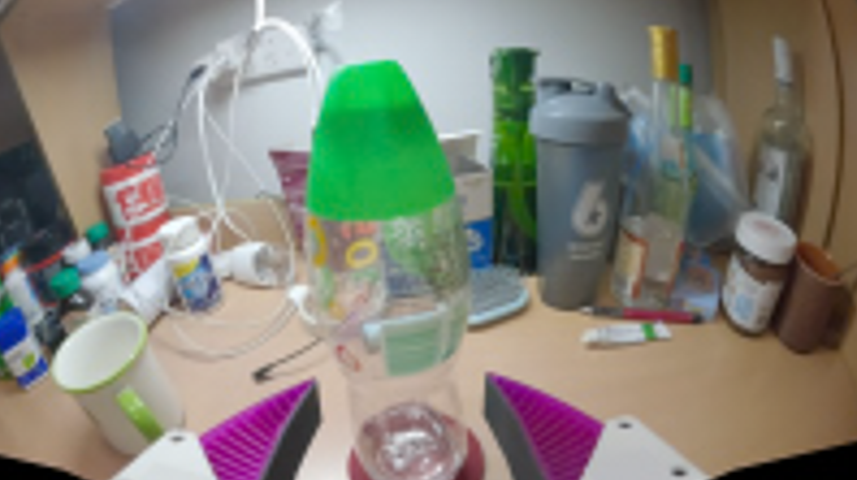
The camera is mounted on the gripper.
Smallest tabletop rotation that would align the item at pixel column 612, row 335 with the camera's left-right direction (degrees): 9
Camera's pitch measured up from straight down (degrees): 64
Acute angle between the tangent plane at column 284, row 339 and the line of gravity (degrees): 90
